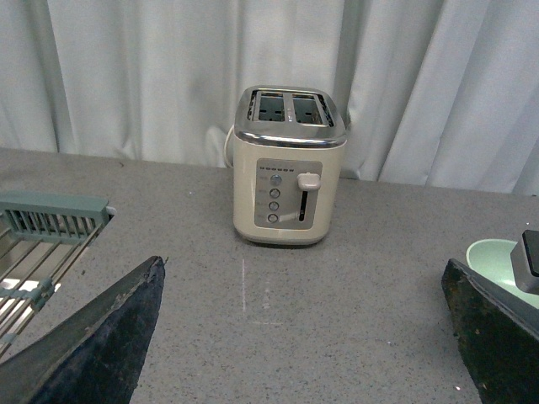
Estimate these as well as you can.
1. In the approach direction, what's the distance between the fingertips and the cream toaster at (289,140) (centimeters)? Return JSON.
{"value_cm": 32.2}
